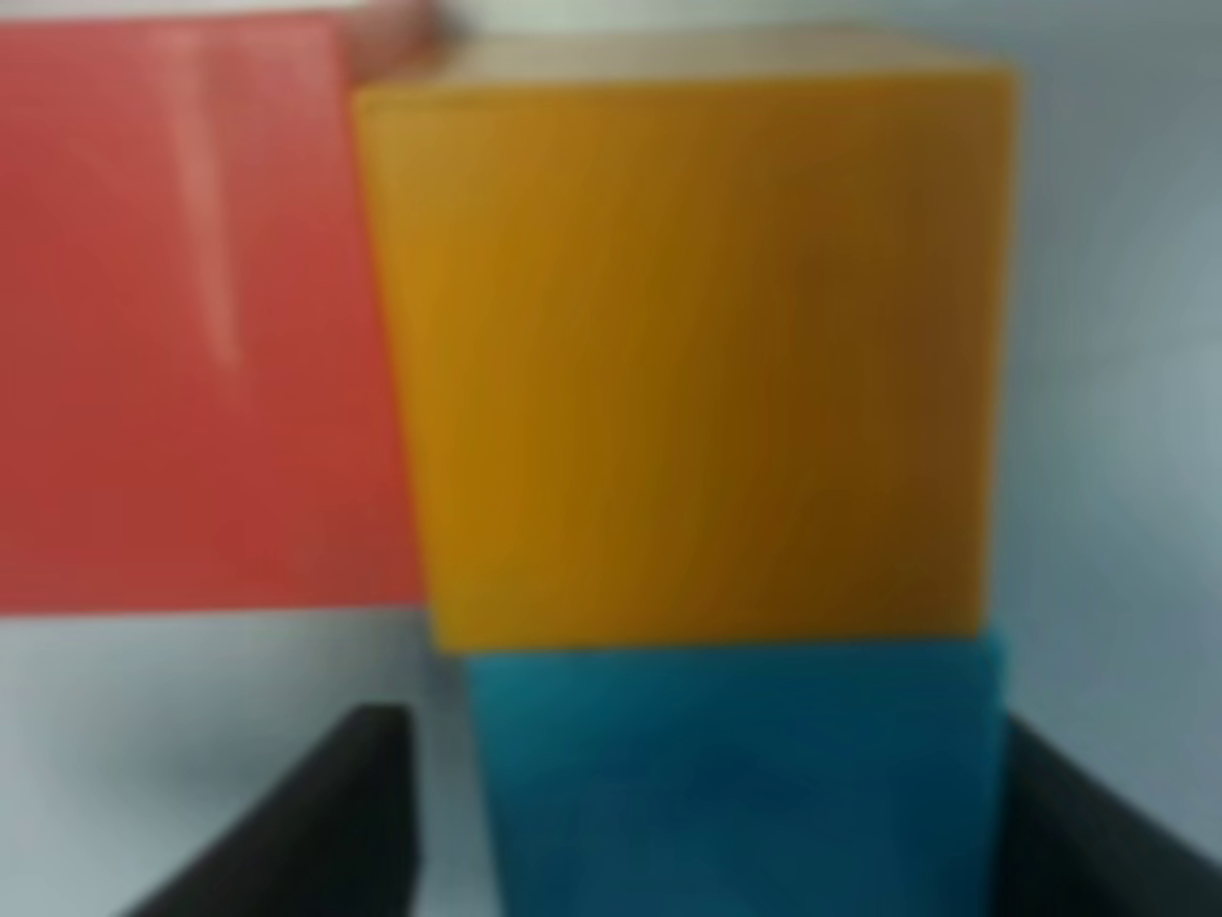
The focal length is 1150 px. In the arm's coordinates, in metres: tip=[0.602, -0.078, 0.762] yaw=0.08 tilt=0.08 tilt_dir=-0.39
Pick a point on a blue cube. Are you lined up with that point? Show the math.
Blue cube: at (736, 772)
Going straight down, the gripper lands at: (651, 761)
Gap right in the picture ≈ 0.004 m
Gap up in the picture ≈ 0.013 m
Picture right, in the arm's axes = (cos(yaw), sin(yaw)) = (cos(0.08), sin(0.08)) = (0.997, 0.080)
Picture up, in the arm's axes = (-sin(yaw), cos(yaw)) = (-0.080, 0.997)
Move = gap right × picture right + gap up × picture up = 0.004 × (0.997, 0.080) + 0.013 × (-0.080, 0.997) = (0.003, 0.013) m
Goal = tip + move = (0.602, -0.078) + (0.003, 0.013) = (0.605, -0.065) m
Length of the move = √(0.003² + 0.013²) = 0.013 m
Lined up (within 0.02 m)? 0.013 < 0.02, so yes
